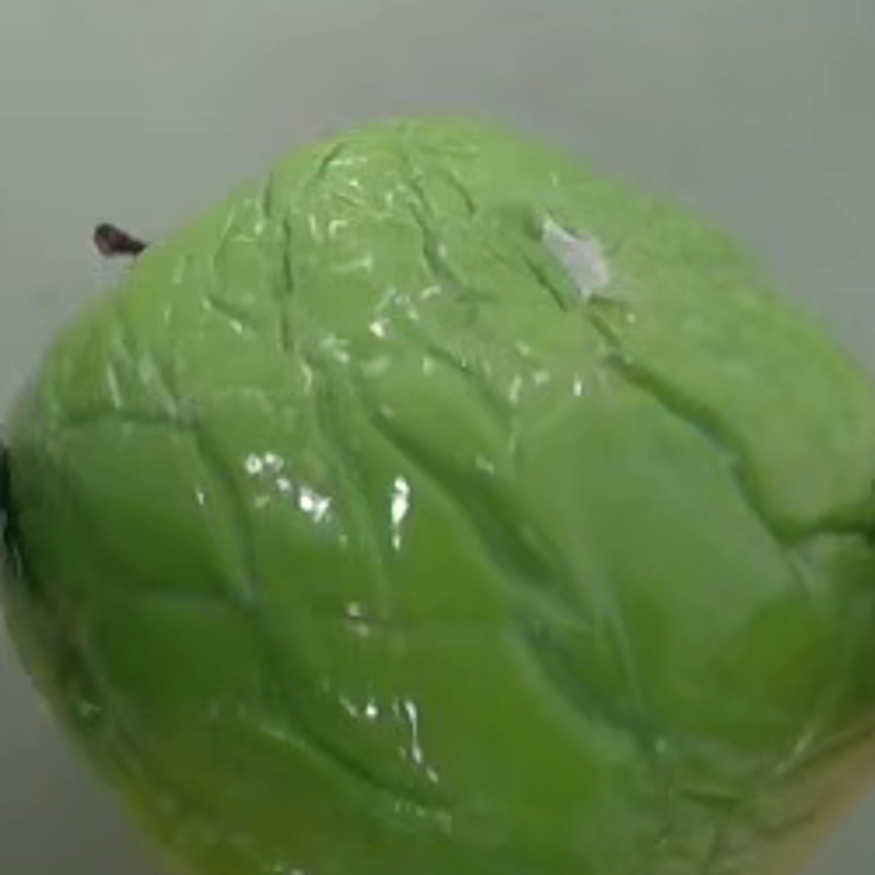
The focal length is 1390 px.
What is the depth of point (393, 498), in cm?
8.2
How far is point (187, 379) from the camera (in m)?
0.089
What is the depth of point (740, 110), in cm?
16.3
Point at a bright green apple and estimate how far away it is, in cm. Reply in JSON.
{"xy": [456, 568], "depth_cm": 8.1}
